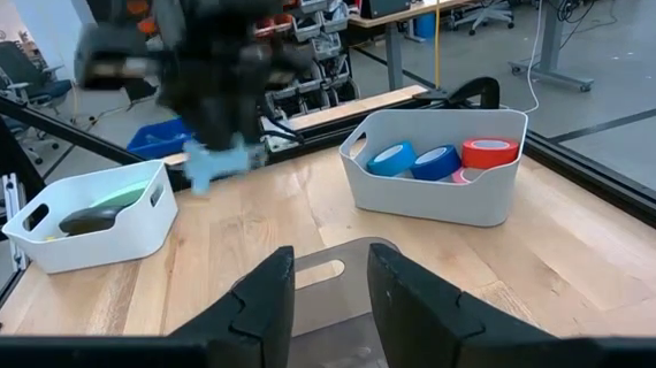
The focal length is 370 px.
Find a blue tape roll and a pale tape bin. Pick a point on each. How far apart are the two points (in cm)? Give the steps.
Blue tape roll: at (439, 162), depth ≈ 45.9 cm
Pale tape bin: at (472, 204), depth ≈ 38.9 cm
Offset in the image plane ≈ 5.0 cm
Depth offset = 45.9 − 38.9 = 7.0 cm
Total distance = √(offset in the image plane² + depth offset²) = √(5.0² + 7.0²) = 8.6 cm
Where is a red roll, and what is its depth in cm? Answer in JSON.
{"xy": [488, 153], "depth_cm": 42.8}
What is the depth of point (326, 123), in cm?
69.0
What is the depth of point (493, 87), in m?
0.640
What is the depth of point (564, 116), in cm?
218.8
